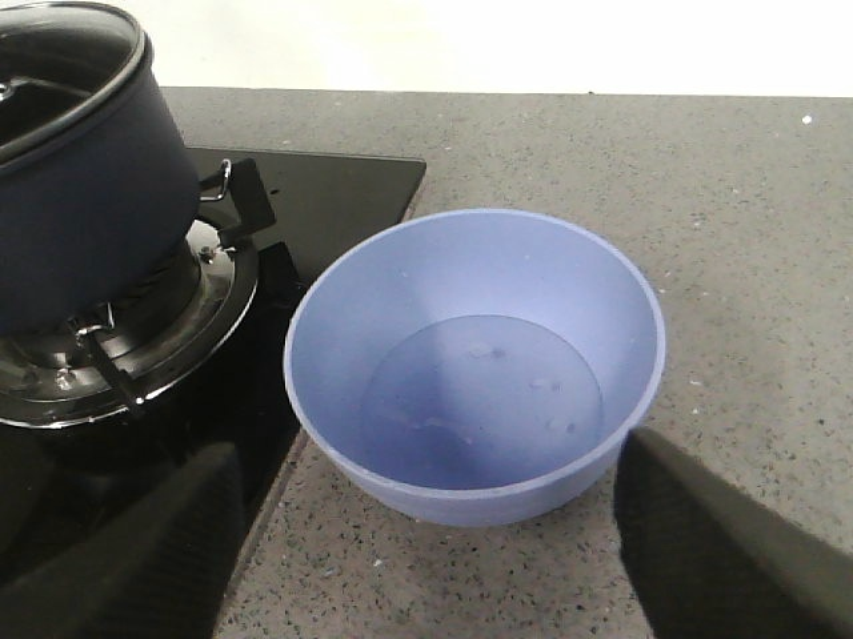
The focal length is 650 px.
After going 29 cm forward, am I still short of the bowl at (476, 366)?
no

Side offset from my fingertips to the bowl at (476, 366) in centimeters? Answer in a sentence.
Measured left/right from the fingertips, the bowl at (476, 366) sits 2.4 cm to the right.

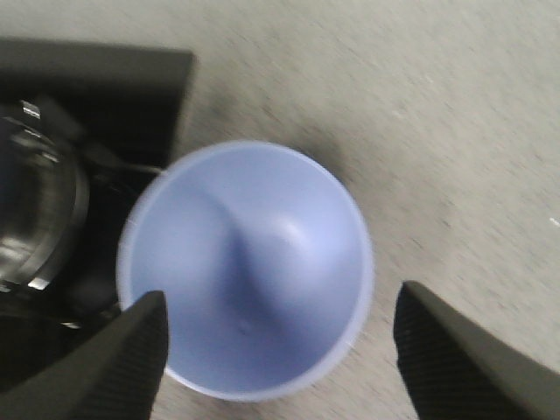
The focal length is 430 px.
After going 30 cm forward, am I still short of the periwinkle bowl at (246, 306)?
no

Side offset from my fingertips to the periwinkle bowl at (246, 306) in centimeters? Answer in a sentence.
Measured left/right from the fingertips, the periwinkle bowl at (246, 306) sits 2.4 cm to the left.

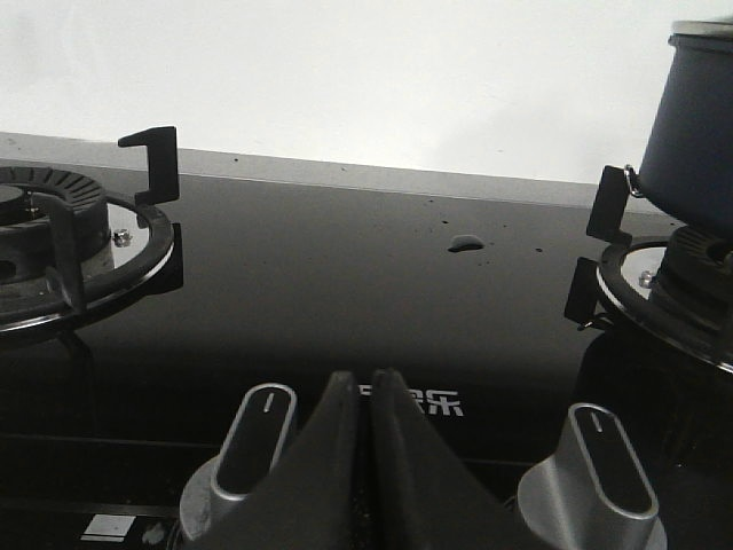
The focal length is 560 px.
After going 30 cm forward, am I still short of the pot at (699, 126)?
no

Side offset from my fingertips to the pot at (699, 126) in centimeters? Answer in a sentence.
Measured left/right from the fingertips, the pot at (699, 126) sits 16.1 cm to the right.

